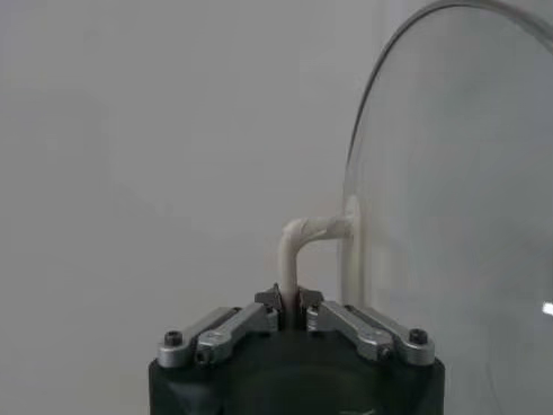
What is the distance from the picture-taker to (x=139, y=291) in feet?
1.786

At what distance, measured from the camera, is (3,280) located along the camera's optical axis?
51.7 cm

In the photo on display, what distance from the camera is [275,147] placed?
550 mm

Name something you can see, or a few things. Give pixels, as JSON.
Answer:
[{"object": "cover", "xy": [490, 202]}]

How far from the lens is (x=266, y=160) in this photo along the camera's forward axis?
55.1cm

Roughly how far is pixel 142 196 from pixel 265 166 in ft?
0.604

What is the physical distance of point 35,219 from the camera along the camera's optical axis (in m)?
0.515

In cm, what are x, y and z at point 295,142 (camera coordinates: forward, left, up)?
(55.1, -2.8, 9.5)

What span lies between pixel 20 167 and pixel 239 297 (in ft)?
1.188

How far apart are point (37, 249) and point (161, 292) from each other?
0.613 feet

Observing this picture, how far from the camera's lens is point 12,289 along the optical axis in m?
0.520

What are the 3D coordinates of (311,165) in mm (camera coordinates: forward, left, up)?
(556, -51, 62)

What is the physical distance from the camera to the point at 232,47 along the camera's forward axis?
533 mm

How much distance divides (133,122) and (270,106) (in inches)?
7.80

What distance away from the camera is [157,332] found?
21.73 inches
